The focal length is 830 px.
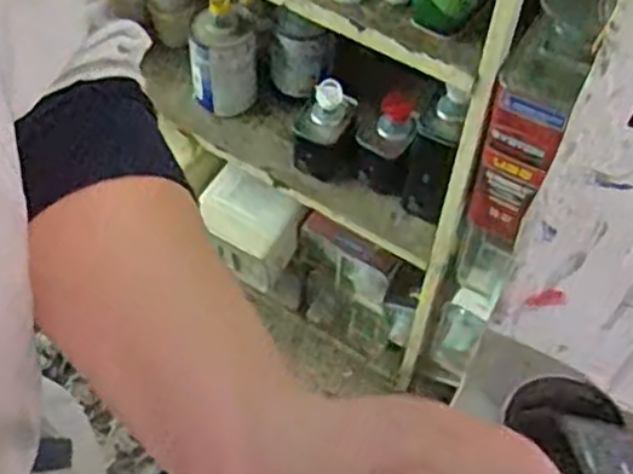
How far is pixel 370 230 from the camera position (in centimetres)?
116.9

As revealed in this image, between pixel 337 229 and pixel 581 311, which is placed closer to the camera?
pixel 581 311

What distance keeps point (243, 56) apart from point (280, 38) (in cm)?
5.7

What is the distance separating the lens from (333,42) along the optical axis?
106.7cm

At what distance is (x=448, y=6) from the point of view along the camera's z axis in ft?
2.640

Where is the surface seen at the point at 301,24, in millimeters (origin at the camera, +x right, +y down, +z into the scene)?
(-18, -271, 1046)

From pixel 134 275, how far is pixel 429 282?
0.850m

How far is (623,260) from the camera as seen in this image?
16.03 inches

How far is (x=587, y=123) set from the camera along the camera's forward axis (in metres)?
0.368

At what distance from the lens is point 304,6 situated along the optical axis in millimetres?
856

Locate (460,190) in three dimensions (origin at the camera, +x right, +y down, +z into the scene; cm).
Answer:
(17.0, -5.6, 99.5)

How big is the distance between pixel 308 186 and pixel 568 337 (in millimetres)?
712

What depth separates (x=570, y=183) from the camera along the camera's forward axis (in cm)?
39.6

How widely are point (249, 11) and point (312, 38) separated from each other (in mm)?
91

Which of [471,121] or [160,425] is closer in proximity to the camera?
[160,425]

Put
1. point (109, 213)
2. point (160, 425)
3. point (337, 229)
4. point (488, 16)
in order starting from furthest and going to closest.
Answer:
point (337, 229)
point (488, 16)
point (109, 213)
point (160, 425)

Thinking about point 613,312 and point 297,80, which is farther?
point 297,80

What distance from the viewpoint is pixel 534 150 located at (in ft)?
2.760

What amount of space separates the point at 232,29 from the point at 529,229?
0.717 metres

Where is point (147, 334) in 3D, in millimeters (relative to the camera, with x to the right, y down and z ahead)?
(-66, 37, 321)

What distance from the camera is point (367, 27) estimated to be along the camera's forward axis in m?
0.838

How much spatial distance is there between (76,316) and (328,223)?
92.4 cm

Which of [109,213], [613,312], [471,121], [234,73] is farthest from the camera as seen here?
[234,73]
